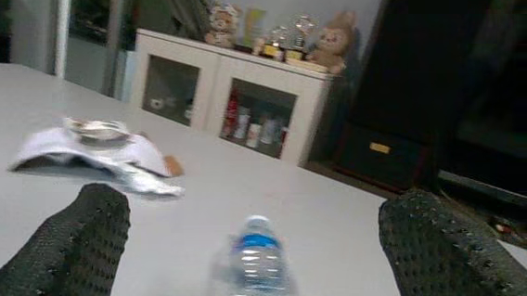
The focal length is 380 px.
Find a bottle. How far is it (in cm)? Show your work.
Pixel: (258, 264)
Opposite edges: (231, 276), (287, 277)
Size in the image = √((287 - 231)² + (277 - 276)²) = 56 px
Actual size ≈ 5.2 cm
Distance from the camera = focal length · actual size / size in the image = 380 · 5.2 / 56 = 35.3 cm
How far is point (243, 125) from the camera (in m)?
1.36
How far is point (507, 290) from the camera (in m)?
0.06
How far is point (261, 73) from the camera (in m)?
1.21
